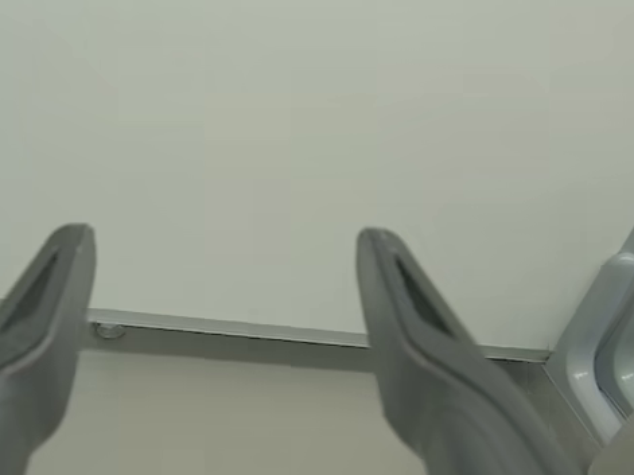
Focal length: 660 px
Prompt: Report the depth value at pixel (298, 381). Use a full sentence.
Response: Pixel (298, 381) has a depth from the camera of 0.852 m.

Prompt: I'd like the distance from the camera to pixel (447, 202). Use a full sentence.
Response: From the viewpoint of this photo, pixel (447, 202) is 0.743 m away.

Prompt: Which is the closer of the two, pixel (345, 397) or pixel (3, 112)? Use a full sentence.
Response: Of the two, pixel (345, 397) and pixel (3, 112), the one nearest the camera is pixel (3, 112).

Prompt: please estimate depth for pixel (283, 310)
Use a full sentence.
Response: The scene depth at pixel (283, 310) is 0.775 m.

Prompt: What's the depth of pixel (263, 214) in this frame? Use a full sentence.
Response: Seen from the camera, pixel (263, 214) lies at a depth of 0.698 m.

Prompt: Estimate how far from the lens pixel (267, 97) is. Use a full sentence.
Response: In camera coordinates, pixel (267, 97) has a depth of 0.632 m.

